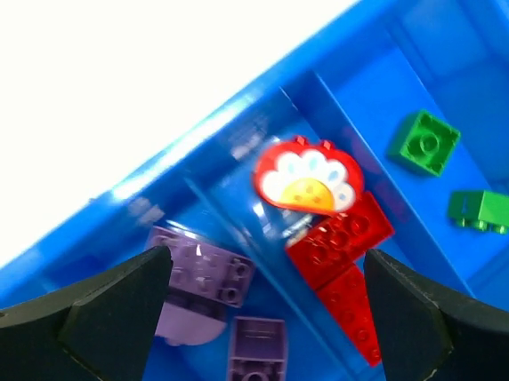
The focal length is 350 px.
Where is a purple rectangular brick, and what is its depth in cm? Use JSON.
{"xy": [260, 346], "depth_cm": 19.7}
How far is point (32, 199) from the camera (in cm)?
21.7
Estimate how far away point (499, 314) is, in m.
0.078
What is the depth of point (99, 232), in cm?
15.3
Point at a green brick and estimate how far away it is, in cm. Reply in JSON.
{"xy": [424, 144], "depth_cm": 22.5}
